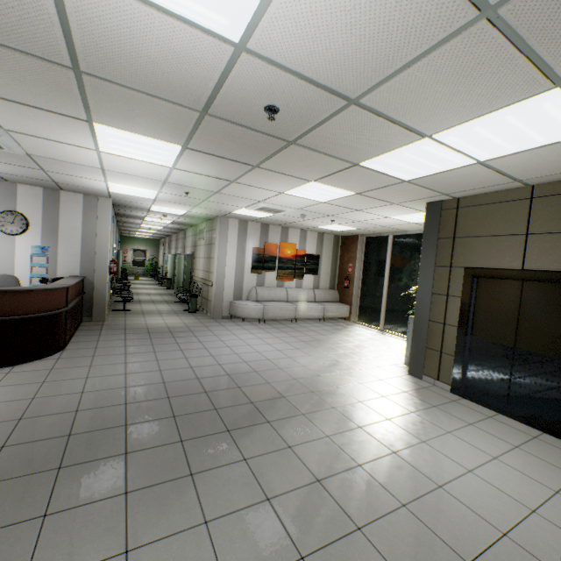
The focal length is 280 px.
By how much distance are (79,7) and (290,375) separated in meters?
4.78

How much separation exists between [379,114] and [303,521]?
3.39 meters

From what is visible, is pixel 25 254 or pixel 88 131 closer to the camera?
pixel 88 131

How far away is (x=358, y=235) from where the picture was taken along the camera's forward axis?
412 inches

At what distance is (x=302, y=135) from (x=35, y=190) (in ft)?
23.5

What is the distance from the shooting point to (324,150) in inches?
131

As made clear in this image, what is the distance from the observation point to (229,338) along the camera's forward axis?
22.6 feet

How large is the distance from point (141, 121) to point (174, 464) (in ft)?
11.3

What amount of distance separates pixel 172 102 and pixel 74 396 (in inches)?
144

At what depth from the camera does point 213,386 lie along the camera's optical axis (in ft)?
13.8

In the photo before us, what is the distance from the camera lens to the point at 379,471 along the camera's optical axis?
269 centimetres

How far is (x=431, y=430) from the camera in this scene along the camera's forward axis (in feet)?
11.4

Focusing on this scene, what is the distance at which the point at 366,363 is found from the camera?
231 inches

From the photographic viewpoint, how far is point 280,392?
13.8 feet

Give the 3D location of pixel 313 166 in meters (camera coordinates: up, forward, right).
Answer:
(1.58, 3.88, 0.45)

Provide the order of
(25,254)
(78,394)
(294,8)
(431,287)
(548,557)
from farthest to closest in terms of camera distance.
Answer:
(25,254)
(431,287)
(78,394)
(548,557)
(294,8)

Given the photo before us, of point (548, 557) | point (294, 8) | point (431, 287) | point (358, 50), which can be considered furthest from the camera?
point (431, 287)

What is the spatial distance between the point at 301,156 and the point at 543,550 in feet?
13.7

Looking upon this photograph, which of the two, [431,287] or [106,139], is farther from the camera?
[431,287]

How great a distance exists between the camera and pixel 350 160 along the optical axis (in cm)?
359

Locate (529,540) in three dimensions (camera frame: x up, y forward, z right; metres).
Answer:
(-1.93, 2.09, 1.85)

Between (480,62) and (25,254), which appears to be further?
(25,254)

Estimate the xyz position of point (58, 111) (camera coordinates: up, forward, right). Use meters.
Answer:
(1.76, 2.93, -2.32)
